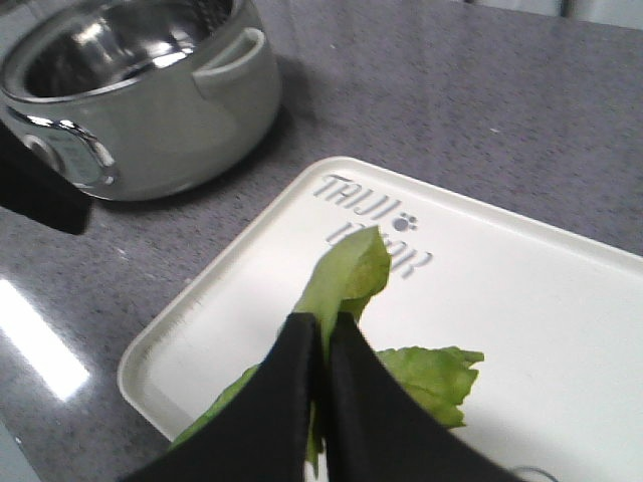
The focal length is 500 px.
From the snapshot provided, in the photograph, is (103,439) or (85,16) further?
(85,16)

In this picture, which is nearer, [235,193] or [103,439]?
[103,439]

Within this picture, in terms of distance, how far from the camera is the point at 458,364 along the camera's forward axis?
0.707 feet

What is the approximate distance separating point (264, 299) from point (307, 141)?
0.645ft

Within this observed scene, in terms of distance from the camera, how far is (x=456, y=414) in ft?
0.703

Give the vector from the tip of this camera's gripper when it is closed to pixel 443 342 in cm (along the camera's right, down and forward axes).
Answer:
(8.2, 4.9, 21.4)

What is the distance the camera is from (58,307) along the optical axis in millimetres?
429

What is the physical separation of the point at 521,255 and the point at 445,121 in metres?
0.183

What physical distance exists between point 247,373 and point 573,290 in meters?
0.260

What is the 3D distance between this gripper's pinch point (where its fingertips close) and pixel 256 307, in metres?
0.272

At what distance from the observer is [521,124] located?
1.549ft

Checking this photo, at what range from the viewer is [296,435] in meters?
0.069

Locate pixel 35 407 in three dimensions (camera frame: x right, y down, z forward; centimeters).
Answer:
(-20.9, 13.4, 36.8)

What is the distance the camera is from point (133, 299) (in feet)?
1.377

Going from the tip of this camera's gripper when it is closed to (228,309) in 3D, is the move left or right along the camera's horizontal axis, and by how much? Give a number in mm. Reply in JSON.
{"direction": "left", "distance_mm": 72}

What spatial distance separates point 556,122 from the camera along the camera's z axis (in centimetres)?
46.5

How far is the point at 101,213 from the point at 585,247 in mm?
433

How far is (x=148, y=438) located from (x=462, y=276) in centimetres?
24.4

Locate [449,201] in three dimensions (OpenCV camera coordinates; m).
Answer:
(0.106, -0.019, 0.411)

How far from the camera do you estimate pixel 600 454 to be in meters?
0.274

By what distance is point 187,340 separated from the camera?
37.6cm

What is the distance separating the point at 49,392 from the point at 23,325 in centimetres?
7.9

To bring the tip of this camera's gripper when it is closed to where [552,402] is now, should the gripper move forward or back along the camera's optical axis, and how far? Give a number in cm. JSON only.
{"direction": "forward", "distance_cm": 17.6}

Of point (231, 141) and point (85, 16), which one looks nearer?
point (231, 141)

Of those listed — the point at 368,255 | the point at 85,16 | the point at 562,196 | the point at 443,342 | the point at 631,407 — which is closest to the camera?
the point at 368,255

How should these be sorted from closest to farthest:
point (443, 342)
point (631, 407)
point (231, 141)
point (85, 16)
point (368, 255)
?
point (368, 255) → point (631, 407) → point (443, 342) → point (231, 141) → point (85, 16)

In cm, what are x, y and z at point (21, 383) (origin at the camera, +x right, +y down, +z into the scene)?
(-23.0, 12.2, 38.5)
